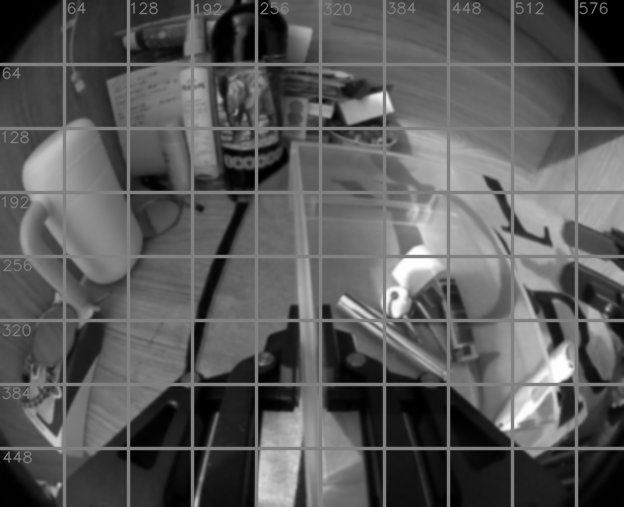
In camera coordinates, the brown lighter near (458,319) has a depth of 17.3 cm.
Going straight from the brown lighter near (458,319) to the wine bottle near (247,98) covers 26.0 cm.
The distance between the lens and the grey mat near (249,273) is 19.7 cm.
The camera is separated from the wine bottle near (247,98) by 16.7 cm.
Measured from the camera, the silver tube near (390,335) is 15.8 cm away.
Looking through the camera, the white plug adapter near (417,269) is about 17.4 cm away.
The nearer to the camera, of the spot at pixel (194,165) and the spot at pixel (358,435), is the spot at pixel (358,435).
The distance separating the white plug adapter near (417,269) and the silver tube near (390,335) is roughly 5.5 cm.
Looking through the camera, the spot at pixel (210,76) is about 17.1 cm away.
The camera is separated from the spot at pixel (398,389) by 6.6 cm.
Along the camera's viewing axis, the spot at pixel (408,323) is 16.6 cm out.
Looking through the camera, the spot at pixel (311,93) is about 23.1 cm away.
